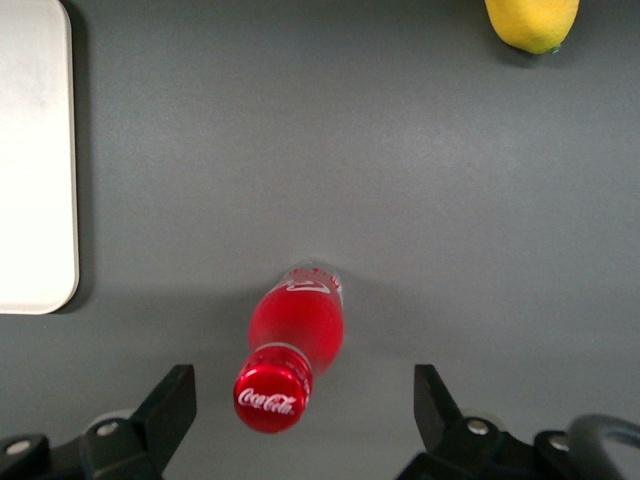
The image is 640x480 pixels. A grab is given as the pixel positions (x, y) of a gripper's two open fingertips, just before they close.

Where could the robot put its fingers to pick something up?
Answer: [[208, 358], [354, 382]]

